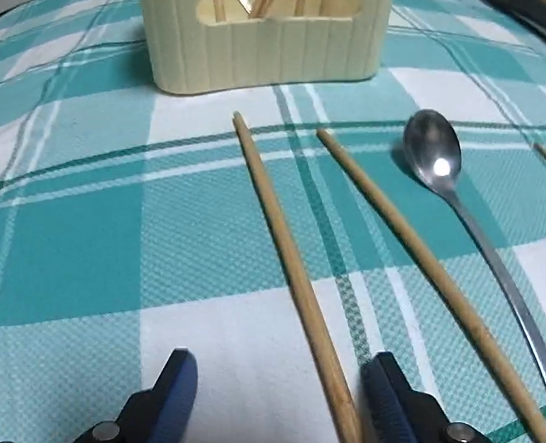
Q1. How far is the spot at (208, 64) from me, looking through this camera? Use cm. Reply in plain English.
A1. The spot at (208, 64) sits about 21.1 cm away.

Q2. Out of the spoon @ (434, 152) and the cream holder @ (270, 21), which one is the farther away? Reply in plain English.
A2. The cream holder is the more distant one.

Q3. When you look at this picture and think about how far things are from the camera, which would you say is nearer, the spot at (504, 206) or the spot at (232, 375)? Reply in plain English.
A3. The spot at (232, 375) is closest.

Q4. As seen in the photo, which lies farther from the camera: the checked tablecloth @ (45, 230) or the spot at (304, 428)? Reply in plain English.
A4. Probably the checked tablecloth @ (45, 230).

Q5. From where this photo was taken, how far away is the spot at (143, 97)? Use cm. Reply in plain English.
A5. 22.6 cm.

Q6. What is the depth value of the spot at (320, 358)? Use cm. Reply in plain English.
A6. The camera is 11.8 cm from the spot at (320, 358).

